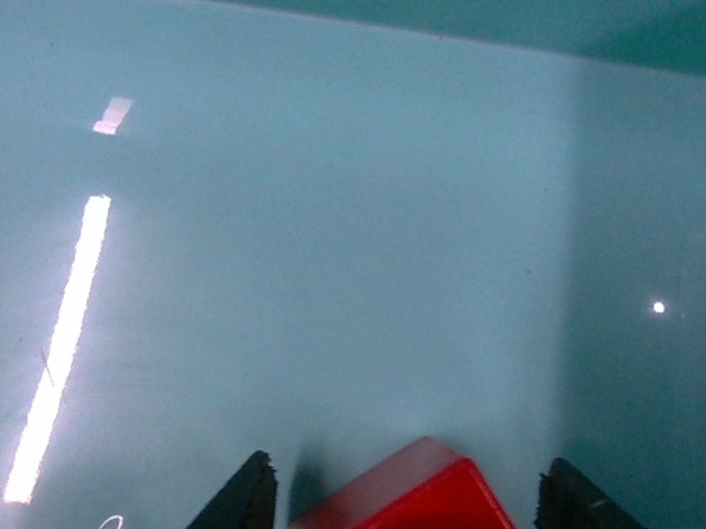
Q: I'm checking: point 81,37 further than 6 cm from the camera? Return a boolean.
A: true
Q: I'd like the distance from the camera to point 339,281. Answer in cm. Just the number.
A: 11.7
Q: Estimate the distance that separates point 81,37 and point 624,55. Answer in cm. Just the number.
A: 11.1
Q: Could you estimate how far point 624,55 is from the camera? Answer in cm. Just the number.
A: 12.9
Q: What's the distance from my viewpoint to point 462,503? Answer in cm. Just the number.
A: 8.2
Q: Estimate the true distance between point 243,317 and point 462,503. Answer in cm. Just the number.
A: 5.4
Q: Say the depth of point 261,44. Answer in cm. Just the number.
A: 12.7
